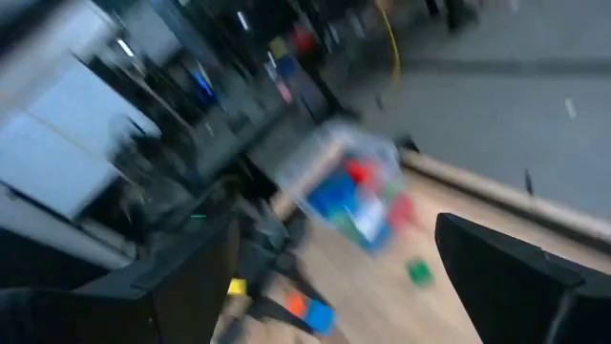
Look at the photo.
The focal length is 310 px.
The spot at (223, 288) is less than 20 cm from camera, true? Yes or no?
Yes.
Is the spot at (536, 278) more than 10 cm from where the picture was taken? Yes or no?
No.
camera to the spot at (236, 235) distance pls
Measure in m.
0.103 m.
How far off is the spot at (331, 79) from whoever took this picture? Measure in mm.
3444 mm.
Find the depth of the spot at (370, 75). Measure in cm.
317.4 cm.
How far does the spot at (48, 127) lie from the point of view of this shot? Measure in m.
2.675 m.
